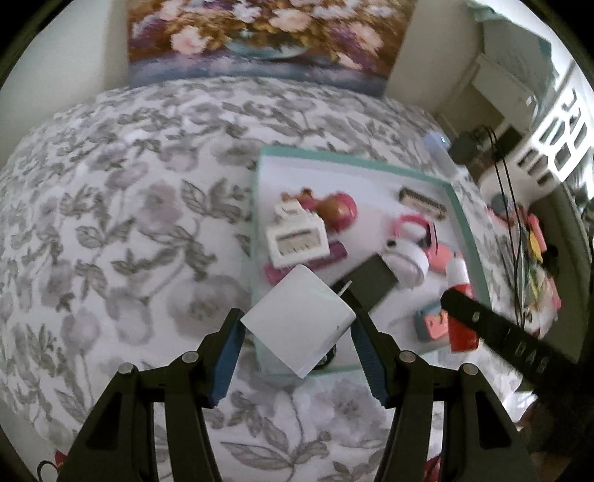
spatial distance the point at column 182, row 247 to the point at column 117, row 271 (centimetres):
7.9
depth reading for the point at column 103, row 304 (centimetres):
16.4
the point at column 394, row 299 depth estimate (centimetres):
22.5
lens-to-point at column 160, row 245 distance (centimetres):
20.2
